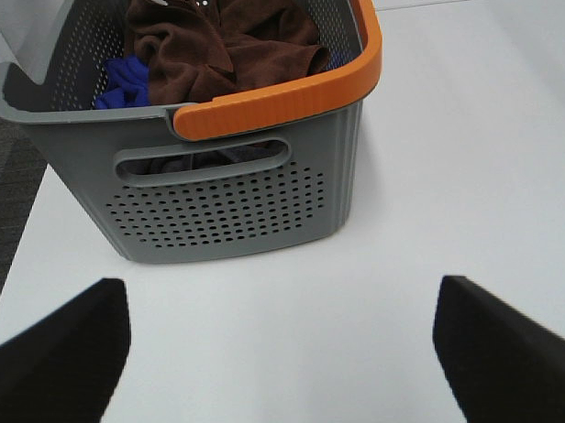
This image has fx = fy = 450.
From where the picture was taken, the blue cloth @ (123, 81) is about 0.470 meters away.
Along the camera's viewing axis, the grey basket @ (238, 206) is 0.362 meters out.
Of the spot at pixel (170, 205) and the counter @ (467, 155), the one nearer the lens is the spot at pixel (170, 205).
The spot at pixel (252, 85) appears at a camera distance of 0.429 meters.
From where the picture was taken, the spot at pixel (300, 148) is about 0.322 meters away.
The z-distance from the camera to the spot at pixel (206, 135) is 0.282 meters.
